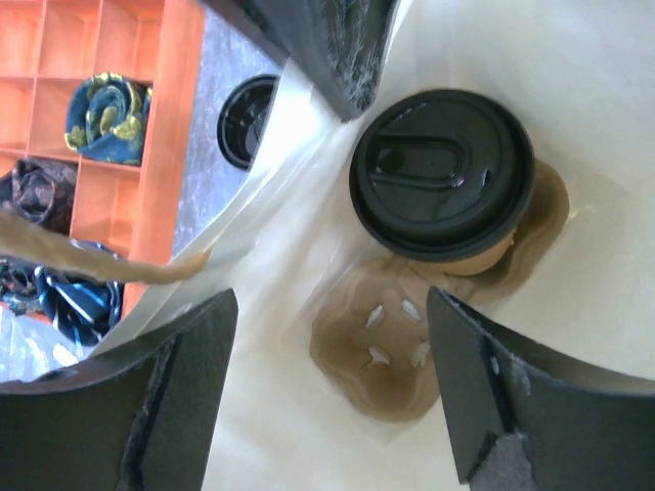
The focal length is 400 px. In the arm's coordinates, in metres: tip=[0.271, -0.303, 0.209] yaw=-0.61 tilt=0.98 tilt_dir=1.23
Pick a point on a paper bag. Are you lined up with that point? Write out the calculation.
Paper bag: pixel (590, 314)
Spot straight below the gripper: (417, 281)
Gap right in the picture: about 0.120 m
Gap up in the picture: about -0.025 m
Picture right, in the arm's axes = (cos(yaw), sin(yaw)) = (cos(-0.61), sin(-0.61)) = (0.820, -0.573)
Picture up, in the arm's axes = (-sin(yaw), cos(yaw)) = (0.573, 0.820)
Move = gap right * picture right + gap up * picture up = 0.120 * (0.820, -0.573) + (-0.025) * (0.573, 0.820) = (0.084, -0.089) m
Goal = tip + move = (0.271, -0.303) + (0.084, -0.089) = (0.355, -0.392) m
Length of the move = sqrt(0.084^2 + (-0.089)^2) = 0.122 m
Lined up (within 0.02 m)? 0.122 >= 0.02, so no
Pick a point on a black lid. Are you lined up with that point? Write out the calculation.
Black lid: pixel (442, 169)
Spot straight below the gripper: (417, 281)
Gap right in the picture: about 0.034 m
Gap up in the picture: about 0.059 m
Picture right, in the arm's axes = (cos(yaw), sin(yaw)) = (cos(-0.61), sin(-0.61)) = (0.820, -0.573)
Picture up, in the arm's axes = (-sin(yaw), cos(yaw)) = (0.573, 0.820)
Move = gap right * picture right + gap up * picture up = 0.034 * (0.820, -0.573) + 0.059 * (0.573, 0.820) = (0.062, 0.029) m
Goal = tip + move = (0.271, -0.303) + (0.062, 0.029) = (0.333, -0.274) m
Length of the move = sqrt(0.062^2 + 0.029^2) = 0.068 m
Lined up (within 0.02 m)? 0.068 >= 0.02, so no
